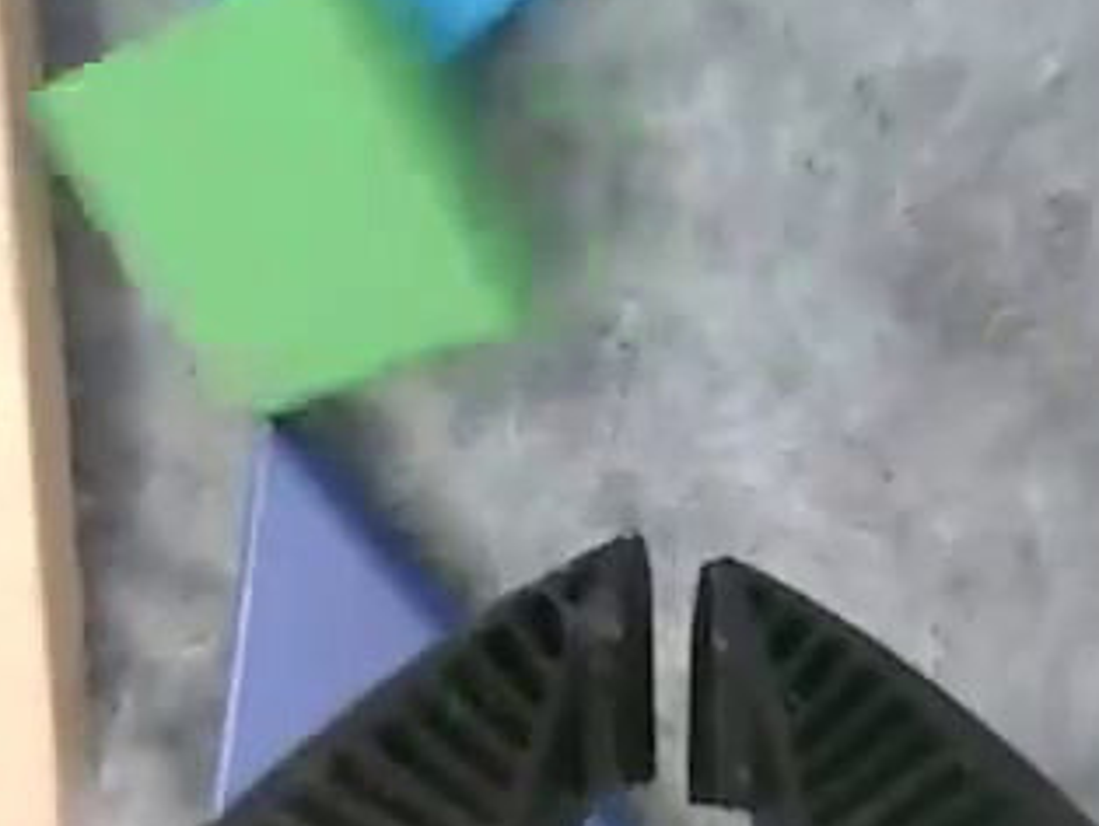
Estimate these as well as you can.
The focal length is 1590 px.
Q1. Is the green square @ x=271, y=159's width under 5 centimetres?
A1. Yes

Q2. I want to know how far the green square @ x=271, y=159 is from the camera. Give it in cm. Use a full sentence.
A2. Measured from the camera, the green square @ x=271, y=159 is 13.3 centimetres away.

